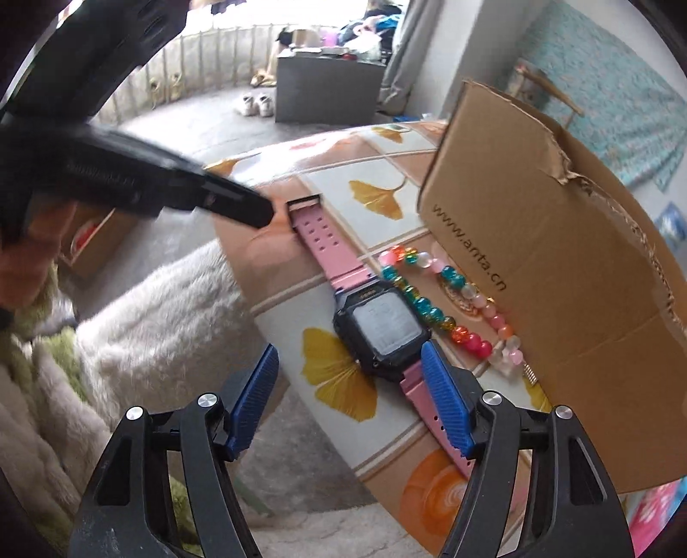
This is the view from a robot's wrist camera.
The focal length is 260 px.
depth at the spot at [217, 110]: 48.3 inches
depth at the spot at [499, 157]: 3.9 inches
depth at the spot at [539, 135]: 3.0 inches
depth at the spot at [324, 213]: 6.8 inches
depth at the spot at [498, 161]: 3.9 inches
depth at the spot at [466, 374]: 3.5 inches
